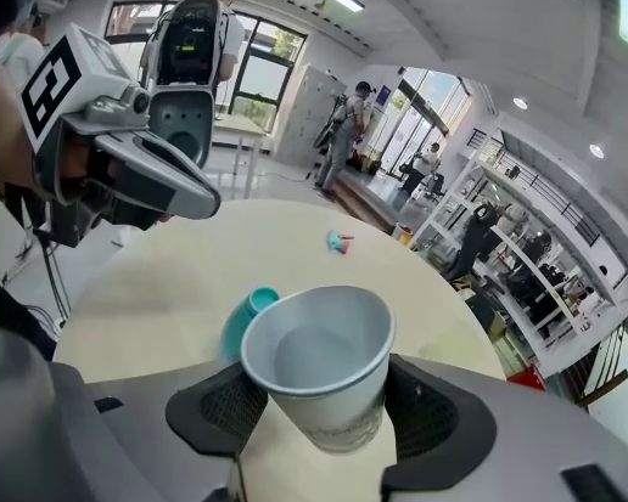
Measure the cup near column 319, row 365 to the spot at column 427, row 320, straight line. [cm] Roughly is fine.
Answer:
43 cm
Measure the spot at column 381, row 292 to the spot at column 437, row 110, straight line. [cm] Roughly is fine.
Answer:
706 cm
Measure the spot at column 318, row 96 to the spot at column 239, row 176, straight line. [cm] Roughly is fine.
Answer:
208 cm
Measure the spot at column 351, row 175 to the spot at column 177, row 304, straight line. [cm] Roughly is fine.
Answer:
409 cm
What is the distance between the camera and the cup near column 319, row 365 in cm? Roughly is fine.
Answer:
9 cm
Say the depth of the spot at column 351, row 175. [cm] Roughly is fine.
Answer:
381 cm
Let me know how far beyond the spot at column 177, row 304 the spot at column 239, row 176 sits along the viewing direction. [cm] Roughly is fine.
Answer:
231 cm
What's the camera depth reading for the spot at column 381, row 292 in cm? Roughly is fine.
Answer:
41 cm
